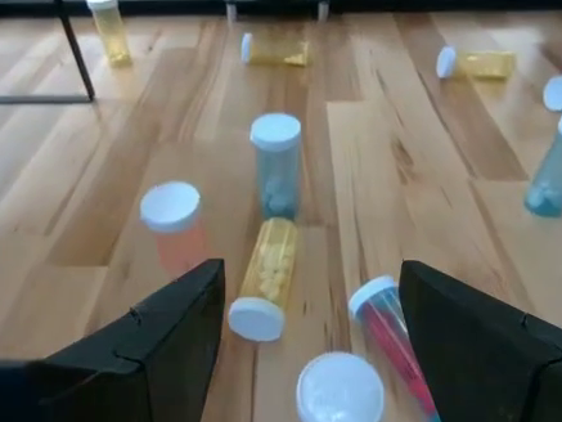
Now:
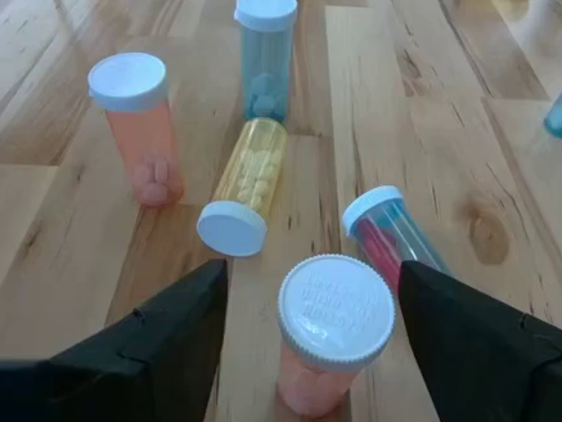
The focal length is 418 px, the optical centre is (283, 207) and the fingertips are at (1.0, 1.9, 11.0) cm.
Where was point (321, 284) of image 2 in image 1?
[329, 379]
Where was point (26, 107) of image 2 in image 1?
[79, 211]
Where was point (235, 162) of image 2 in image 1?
[257, 257]
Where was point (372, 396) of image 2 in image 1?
out of view
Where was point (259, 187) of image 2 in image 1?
[277, 278]
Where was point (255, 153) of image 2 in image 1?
[272, 247]
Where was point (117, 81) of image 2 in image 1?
[162, 208]
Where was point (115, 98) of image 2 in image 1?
[161, 223]
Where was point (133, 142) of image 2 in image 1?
[174, 252]
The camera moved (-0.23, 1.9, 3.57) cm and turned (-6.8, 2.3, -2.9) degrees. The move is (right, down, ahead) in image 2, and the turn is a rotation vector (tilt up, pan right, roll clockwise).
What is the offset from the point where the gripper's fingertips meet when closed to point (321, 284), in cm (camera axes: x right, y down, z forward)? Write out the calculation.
Match in image 1: (329, 379)
Lens distortion: small
With the camera's turn undone = (329, 379) rotated by (6.8, -2.3, 2.9) degrees = (303, 325)
Disparity in y = 325 - 284 = 41 px
Pixels from centre = 325 - 207 = 118 px
Depth = (focal length * move down - pixels from centre * move ahead) / disparity = (418 * 1.9 - 118 * 3.57) / 41 = (794.2 - 421.26) / 41 = 372.94 / 41 = 9.1 cm
Right of the camera = (x - centre x) * depth / focal length = (321 - 283) * 9.1 / 418 = 0.8 cm
Down from the camera = (y - centre y) * depth / focal length = (284 - 207) * 9.1 / 418 = 1.7 cm
From the fingertips = (right, down, depth) - fingertips = (0.8, 1.7, 9.1) - (1.0, 1.9, 11.0) = (-0.2, -0.2, -1.9) cm
Is that point where the fingertips would close? yes
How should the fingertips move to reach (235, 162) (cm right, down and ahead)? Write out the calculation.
Match in image 1: (257, 257)
Lens distortion: small
With the camera's turn undone = (257, 257) rotated by (6.8, -2.3, 2.9) degrees = (239, 205)
Disparity in y = 205 - 162 = 43 px
Pixels from centre = 205 - 207 = -2 px
Depth = (focal length * move down - pixels from centre * move ahead) / disparity = (418 * 1.9 - (-2) * 3.57) / 43 = (794.2 - (-7.14)) / 43 = 801.34 / 43 = 18.6 cm
Right of the camera = (x - centre x) * depth / focal length = (235 - 283) * 18.6 / 418 = -2.1 cm
Down from the camera = (y - centre y) * depth / focal length = (162 - 207) * 18.6 / 418 = -2.0 cm
From the fingertips = (right, down, depth) - fingertips = (-2.1, -2.0, 18.6) - (1.0, 1.9, 11.0) = (-3.1, -3.9, 7.6) cm
Is that point where the fingertips would close? no
